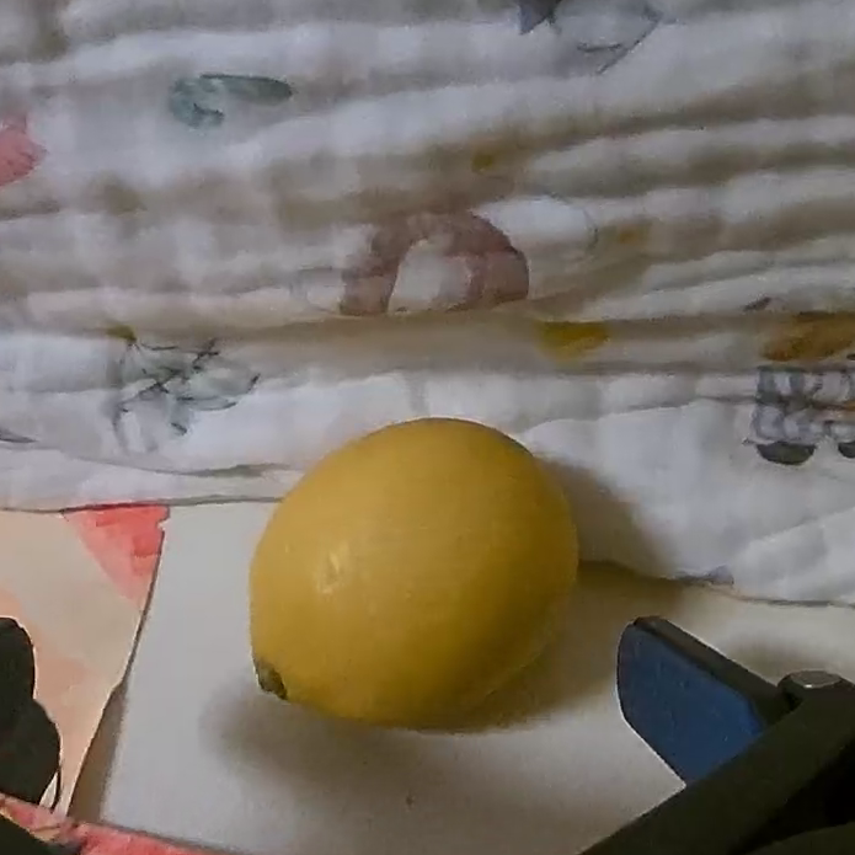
- Grasp planning: width of the yellow lemon located at <415, 570>, in centimeters? No need to be exact.
- 6 centimetres
- I'd like the distance from the camera to the yellow lemon located at <415, 570>. [centimeters] No need to be exact.
- 15 centimetres
